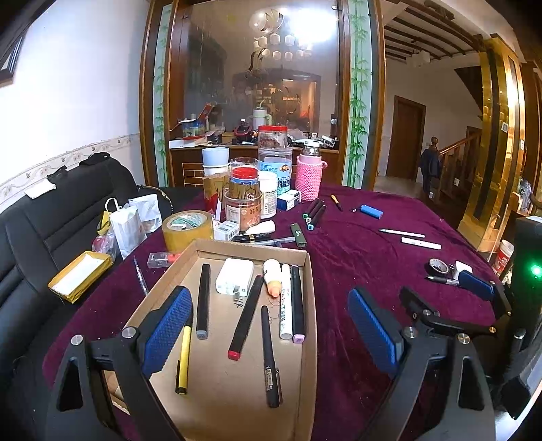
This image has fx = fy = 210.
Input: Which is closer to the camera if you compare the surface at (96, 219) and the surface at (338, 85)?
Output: The surface at (96, 219).
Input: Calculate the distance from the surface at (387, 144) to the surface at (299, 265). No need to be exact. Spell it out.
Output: Four hundred ninety-four centimetres.
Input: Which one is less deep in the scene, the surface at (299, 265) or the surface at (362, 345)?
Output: The surface at (362, 345).
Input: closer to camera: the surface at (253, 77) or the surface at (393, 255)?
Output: The surface at (393, 255).
